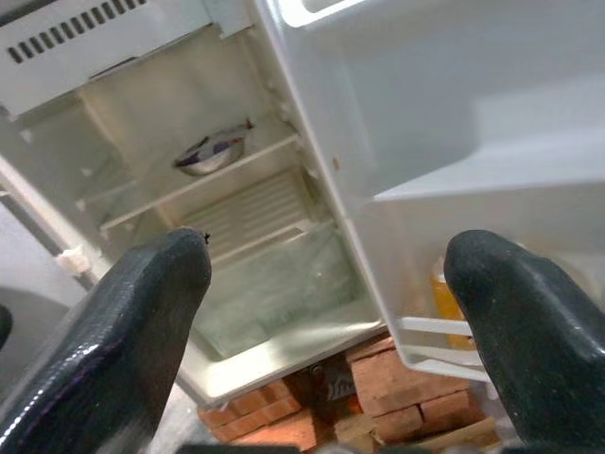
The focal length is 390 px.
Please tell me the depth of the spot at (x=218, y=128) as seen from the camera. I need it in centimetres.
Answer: 86.5
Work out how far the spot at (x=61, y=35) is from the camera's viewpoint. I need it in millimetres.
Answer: 512
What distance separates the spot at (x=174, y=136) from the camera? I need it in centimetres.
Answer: 85.7
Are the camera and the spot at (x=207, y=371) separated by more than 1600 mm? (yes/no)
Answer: no
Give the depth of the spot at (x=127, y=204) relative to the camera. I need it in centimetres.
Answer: 65.0
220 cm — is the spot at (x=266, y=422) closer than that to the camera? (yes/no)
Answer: yes
